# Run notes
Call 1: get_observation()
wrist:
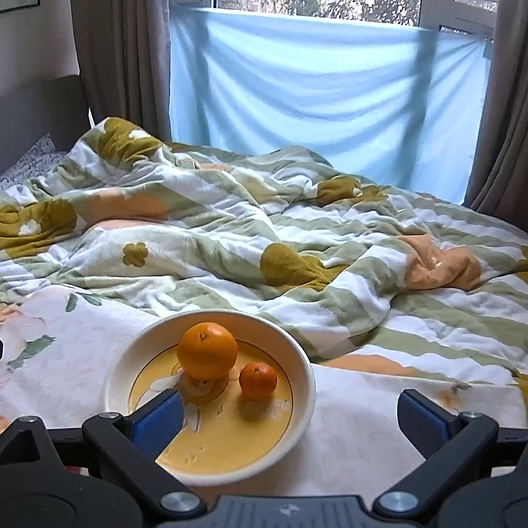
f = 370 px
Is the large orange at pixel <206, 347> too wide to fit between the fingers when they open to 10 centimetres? Nope
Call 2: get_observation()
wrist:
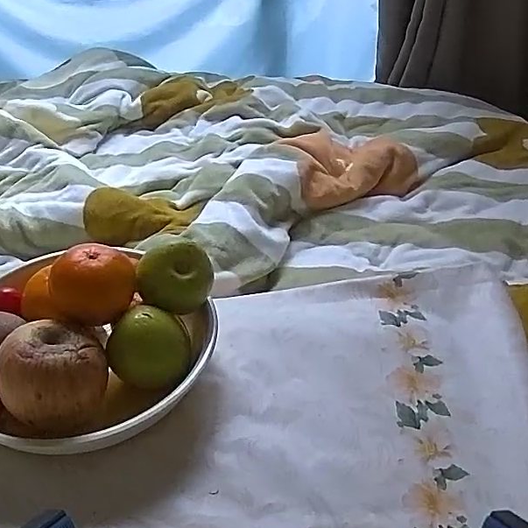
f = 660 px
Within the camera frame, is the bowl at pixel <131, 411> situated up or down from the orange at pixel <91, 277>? Down
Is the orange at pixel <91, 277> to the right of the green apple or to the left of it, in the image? Left
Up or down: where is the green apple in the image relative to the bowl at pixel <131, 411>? Up
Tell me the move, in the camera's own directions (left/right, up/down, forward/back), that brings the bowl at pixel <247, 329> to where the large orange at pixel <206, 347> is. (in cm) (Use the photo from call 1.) Left: 3.3 centimetres / down: 1.3 centimetres / back: 5.7 centimetres
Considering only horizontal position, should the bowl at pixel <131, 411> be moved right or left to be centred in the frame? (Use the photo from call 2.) Right
